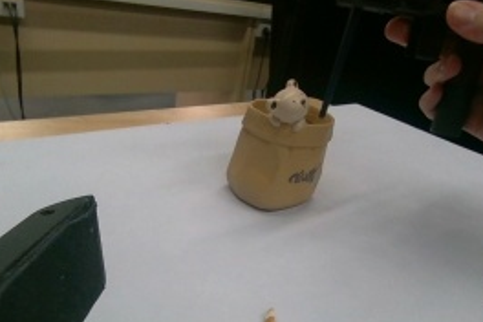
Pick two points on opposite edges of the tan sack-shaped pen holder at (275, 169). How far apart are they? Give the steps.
Real span ≈ 7.5 cm
Edges: (237, 142), (321, 168)
Span in the image = √((321 − 237)² + (168 − 142)²) = 88 px
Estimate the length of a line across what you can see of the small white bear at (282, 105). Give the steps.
Real span ≈ 2.8 cm
Edges: (268, 105), (306, 105)
Span in the image = 306 − 268 = 38 px
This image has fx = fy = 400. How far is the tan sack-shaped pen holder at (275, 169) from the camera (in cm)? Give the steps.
Depth = focal length × real span ÷ span in the image = 400 × 7.5 ÷ 88 = 34.1 cm
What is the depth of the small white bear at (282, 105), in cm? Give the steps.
Depth = focal length × real span ÷ span in the image = 400 × 2.8 ÷ 38 = 29.5 cm
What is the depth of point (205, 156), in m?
0.413
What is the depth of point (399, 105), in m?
1.237
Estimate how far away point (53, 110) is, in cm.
168.2
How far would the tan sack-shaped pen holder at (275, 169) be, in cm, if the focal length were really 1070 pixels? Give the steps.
Depth = focal length × real span ÷ span in the image = 1070 × 7.5 ÷ 88 = 91.2 cm
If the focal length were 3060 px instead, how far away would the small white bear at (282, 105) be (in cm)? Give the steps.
Depth = focal length × real span ÷ span in the image = 3060 × 2.8 ÷ 38 = 225.5 cm
